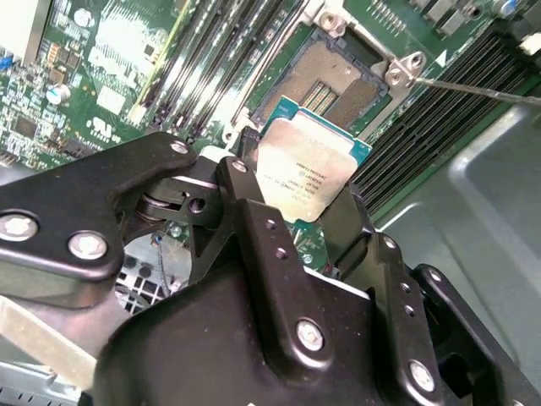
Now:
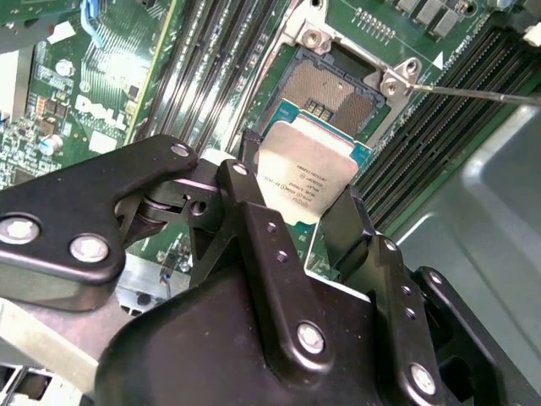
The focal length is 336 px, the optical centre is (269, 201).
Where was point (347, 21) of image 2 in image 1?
[363, 9]
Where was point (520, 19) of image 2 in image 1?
[519, 27]
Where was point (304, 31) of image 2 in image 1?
[322, 13]
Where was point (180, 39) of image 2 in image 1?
[203, 4]
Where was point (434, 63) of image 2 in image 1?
[437, 59]
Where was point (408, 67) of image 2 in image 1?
[413, 60]
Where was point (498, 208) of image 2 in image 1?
[478, 201]
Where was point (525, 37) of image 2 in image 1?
[521, 45]
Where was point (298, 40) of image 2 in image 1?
[316, 20]
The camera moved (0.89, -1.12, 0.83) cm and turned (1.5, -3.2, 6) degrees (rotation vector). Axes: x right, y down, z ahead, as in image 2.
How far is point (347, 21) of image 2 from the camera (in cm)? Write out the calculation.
Same point in image 1: (363, 9)
Lens distortion: small
With the camera's turn undone = (363, 9) rotated by (-1.5, 3.2, -6) degrees = (362, 8)
Parallax in x = 362 - 347 = 15 px
Pixels from centre = 362 - 269 = 93 px
Depth = (focal length · move right - pixels from centre · move ahead) / parallax = (336 · 0.89 - 93 · 0.83) / 15 = (299.04 - 77.19) / 15 = 221.85 / 15 = 14.8 cm
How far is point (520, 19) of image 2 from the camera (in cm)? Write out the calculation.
Same point in image 1: (519, 27)
Lens distortion: small
With the camera's turn undone = (519, 27) rotated by (-1.5, 3.2, -6) degrees = (525, 4)
Parallax in y = 4 - 19 = -15 px
Pixels from centre = 4 - 201 = -197 px
Depth = (focal length · move down - pixels from centre · move ahead) / parallax = (336 · (-1.12) - (-197) · 0.83) / (-15) = (-376.32 - (-163.51)) / (-15) = -212.81 / (-15) = 14.2 cm
